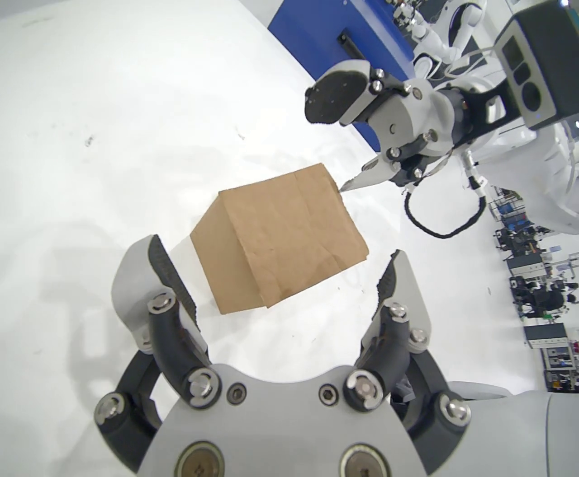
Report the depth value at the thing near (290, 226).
Approximately 0.15 metres.
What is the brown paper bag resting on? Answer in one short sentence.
The brown paper bag is on a white table.
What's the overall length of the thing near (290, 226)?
Approximately 0.13 metres.
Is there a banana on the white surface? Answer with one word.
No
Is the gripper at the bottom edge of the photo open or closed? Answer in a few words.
It is open.
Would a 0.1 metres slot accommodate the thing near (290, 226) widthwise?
Yep.
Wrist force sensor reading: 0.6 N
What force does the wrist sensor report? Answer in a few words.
0.6 N
